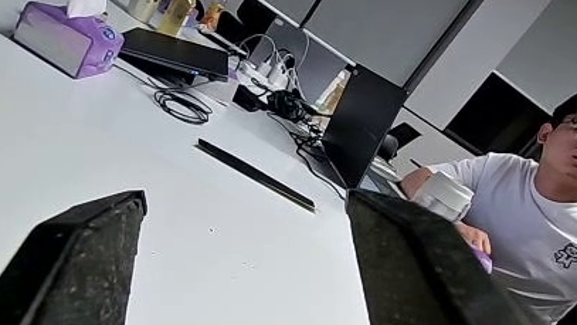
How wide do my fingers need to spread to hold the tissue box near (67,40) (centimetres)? 9.2 centimetres
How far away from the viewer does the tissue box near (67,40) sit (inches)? 20.8 inches
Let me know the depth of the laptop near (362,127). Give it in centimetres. 94.2 centimetres
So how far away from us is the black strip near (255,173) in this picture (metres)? 0.654 metres
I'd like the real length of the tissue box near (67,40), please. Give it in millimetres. 131 millimetres
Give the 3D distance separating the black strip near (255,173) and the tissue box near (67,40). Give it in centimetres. 31.5 centimetres
